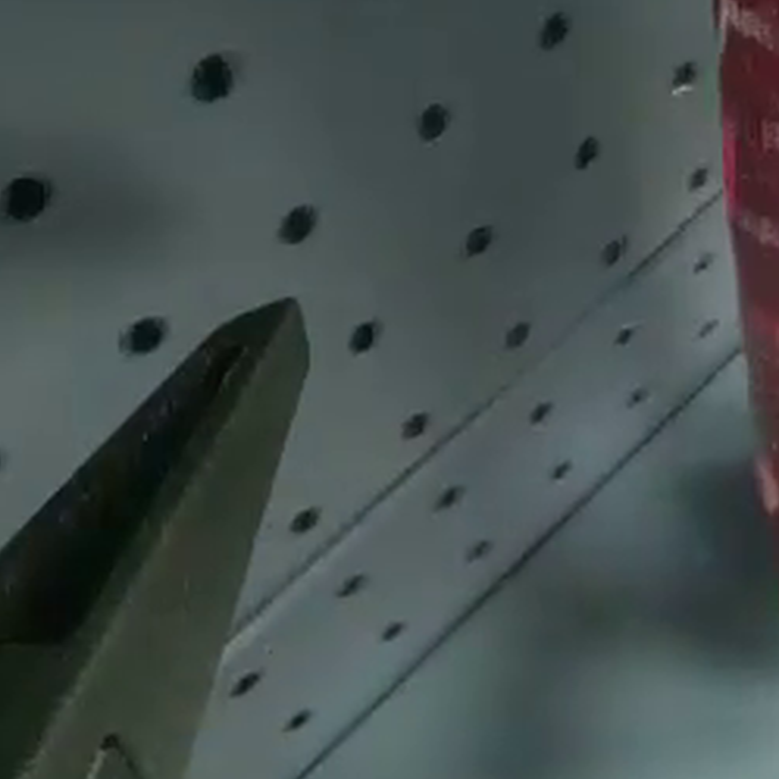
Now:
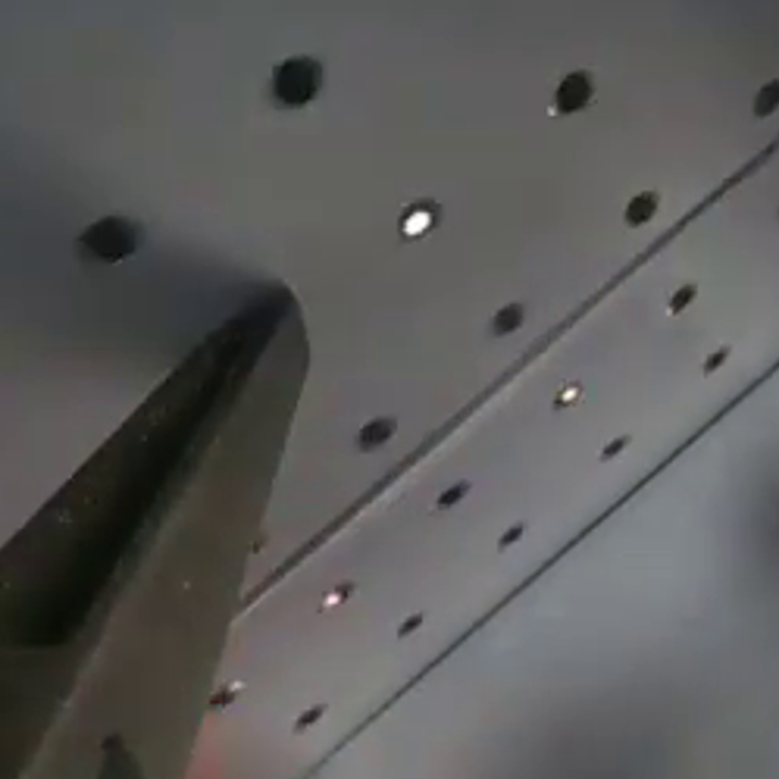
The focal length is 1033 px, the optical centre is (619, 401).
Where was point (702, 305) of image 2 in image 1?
[468, 500]
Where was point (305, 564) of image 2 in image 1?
hidden
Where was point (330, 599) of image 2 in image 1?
out of view
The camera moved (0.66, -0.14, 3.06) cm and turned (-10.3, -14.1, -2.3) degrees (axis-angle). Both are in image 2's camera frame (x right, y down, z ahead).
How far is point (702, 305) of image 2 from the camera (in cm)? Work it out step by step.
Match in image 1: (468, 500)
Lens distortion: small
Corrected for the turn = (468, 500) rotated by (10.3, 14.1, 2.3) degrees = (724, 312)
Shift in x = 724 - 702 = 22 px
Pixels from centre = 724 - 619 = 105 px
Depth = (focal length * move right - pixels from centre * move ahead) / shift = (1033 * 0.66 - 105 * 3.06) / 22 = (681.78 - 321.3) / 22 = 360.48 / 22 = 16.4 cm
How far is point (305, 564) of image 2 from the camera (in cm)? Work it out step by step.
Match in image 1: hidden, so can't triangulate
Estimated depth ~ 15.1 cm
